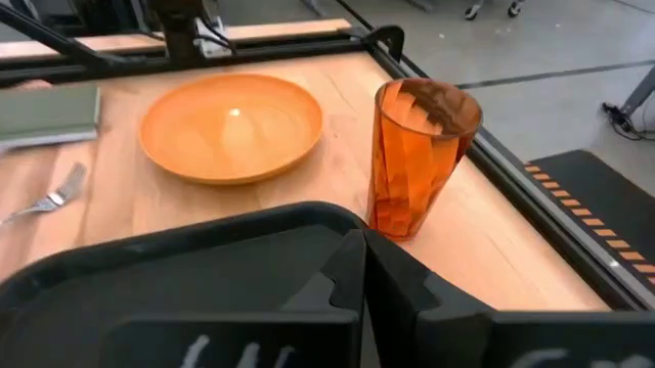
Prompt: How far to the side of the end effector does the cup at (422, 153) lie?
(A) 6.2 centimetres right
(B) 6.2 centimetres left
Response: A

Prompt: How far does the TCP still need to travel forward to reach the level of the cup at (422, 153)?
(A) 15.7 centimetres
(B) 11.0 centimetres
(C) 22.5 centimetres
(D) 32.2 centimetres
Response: A

